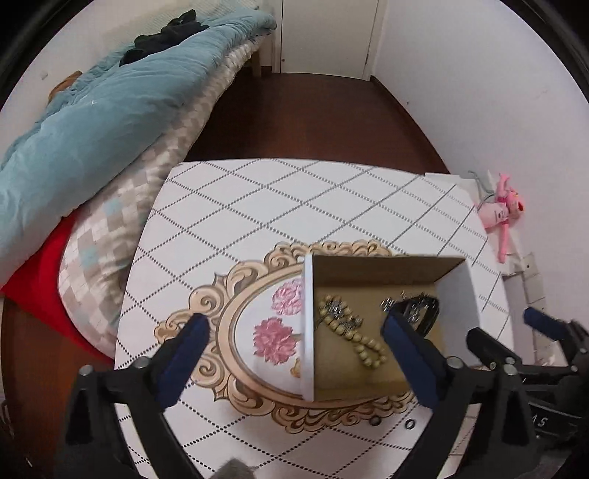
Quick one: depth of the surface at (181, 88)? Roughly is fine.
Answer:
0.33 m
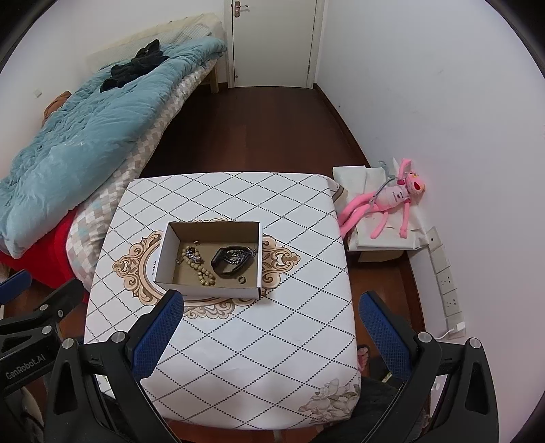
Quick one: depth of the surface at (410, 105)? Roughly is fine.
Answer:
0.64 m
